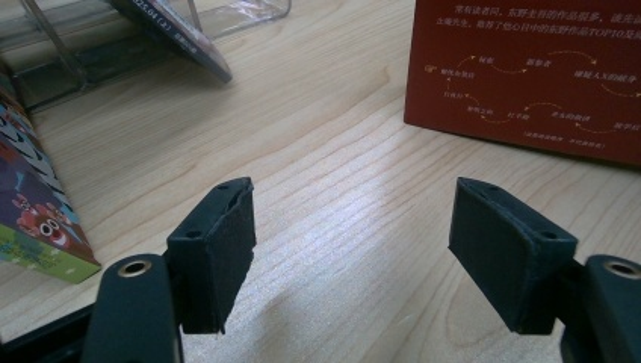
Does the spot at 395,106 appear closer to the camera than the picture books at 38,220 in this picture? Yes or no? no
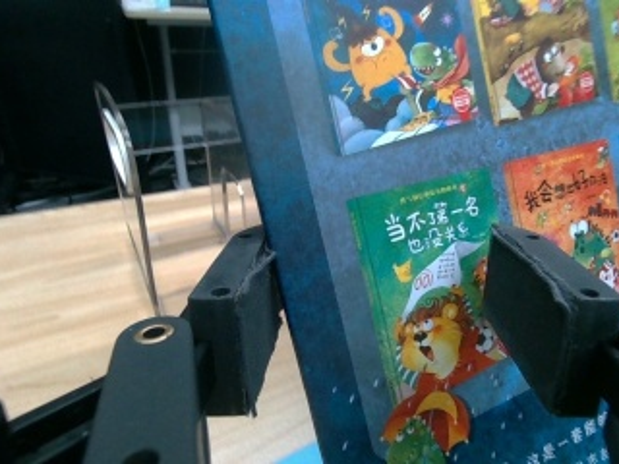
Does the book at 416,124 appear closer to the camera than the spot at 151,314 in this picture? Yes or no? yes
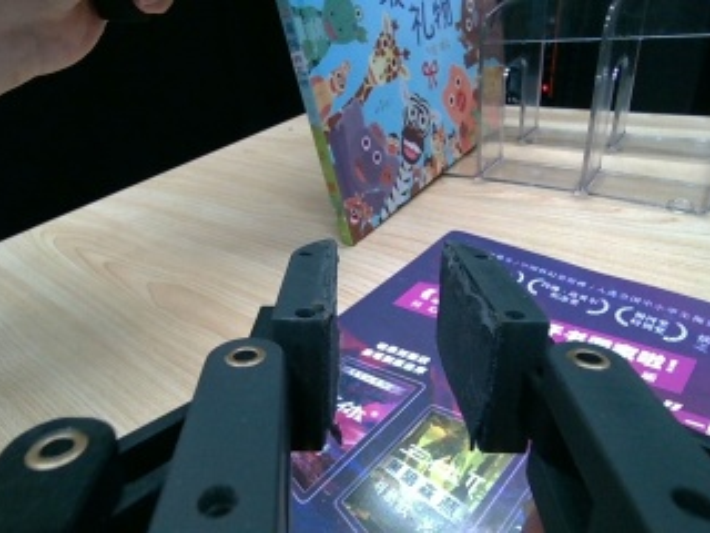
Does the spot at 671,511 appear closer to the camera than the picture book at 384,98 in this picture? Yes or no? yes
